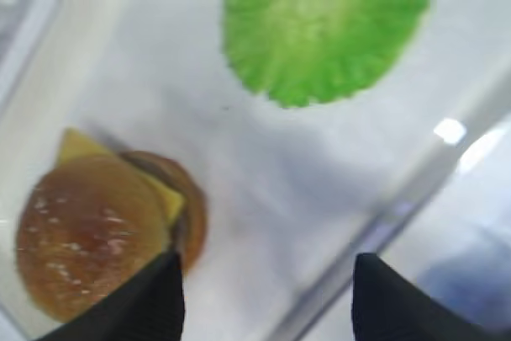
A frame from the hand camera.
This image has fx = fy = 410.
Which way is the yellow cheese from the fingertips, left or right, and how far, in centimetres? left by 11.1cm
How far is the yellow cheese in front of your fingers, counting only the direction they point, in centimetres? 12.9cm
